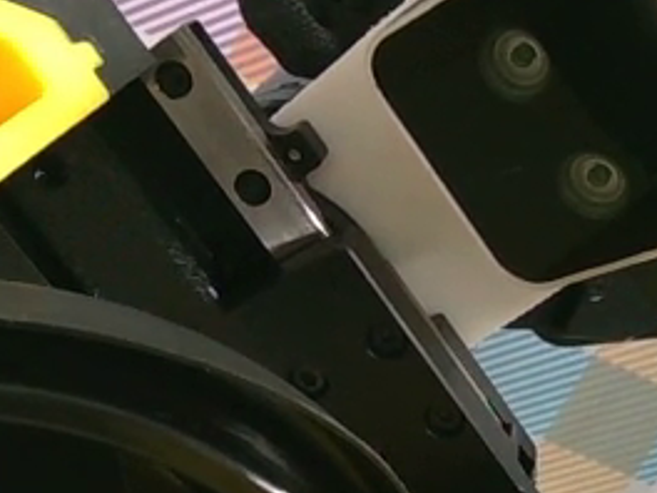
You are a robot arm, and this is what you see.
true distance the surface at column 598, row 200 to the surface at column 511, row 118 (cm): 1.6
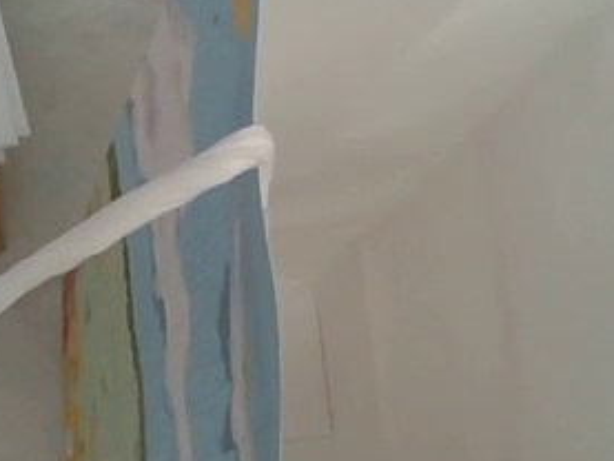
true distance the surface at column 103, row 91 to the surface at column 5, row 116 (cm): 9.2
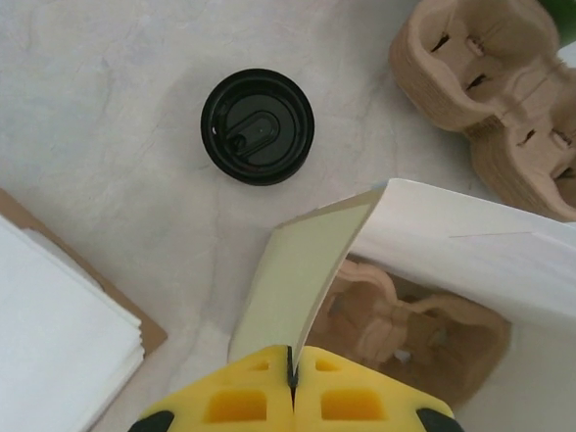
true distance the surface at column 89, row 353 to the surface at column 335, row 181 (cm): 24.9
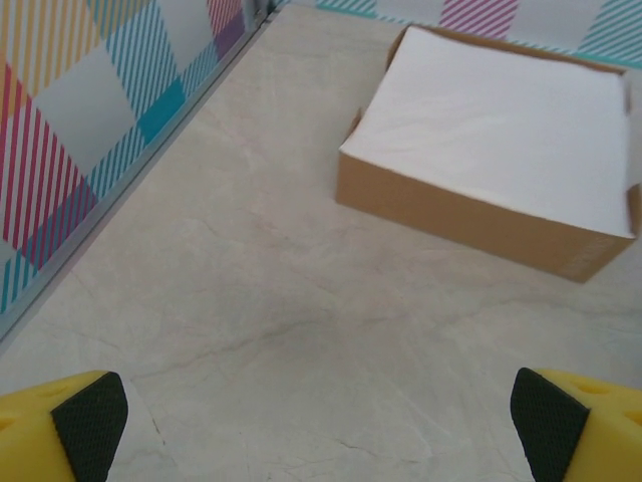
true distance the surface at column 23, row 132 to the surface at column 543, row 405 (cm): 36.5
